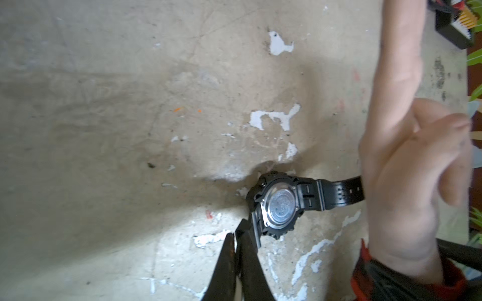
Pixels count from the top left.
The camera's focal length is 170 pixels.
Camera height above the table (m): 0.135
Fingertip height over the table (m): 0.050
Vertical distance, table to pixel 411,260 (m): 0.080
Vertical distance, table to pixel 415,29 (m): 0.096
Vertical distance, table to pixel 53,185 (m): 0.000
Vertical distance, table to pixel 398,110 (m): 0.087
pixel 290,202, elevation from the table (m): 0.026
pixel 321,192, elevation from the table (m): 0.038
